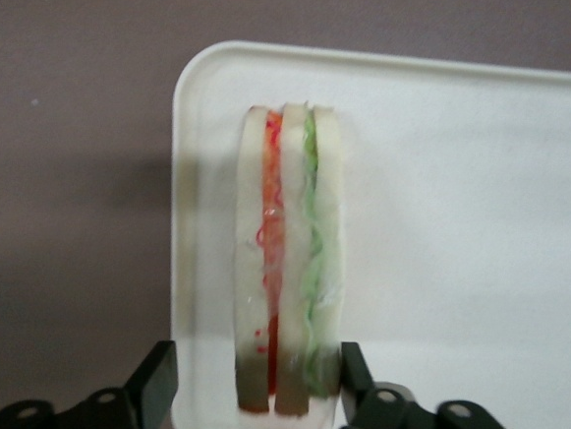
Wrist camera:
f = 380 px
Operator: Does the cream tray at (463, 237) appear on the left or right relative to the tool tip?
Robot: right
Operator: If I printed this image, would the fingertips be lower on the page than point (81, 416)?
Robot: no
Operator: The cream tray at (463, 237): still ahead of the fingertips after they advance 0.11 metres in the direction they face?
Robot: no
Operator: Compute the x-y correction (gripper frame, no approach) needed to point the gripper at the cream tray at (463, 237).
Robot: right by 0.118 metres, up by 0.038 metres
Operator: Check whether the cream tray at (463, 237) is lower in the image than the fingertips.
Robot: no
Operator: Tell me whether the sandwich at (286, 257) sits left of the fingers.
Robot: no
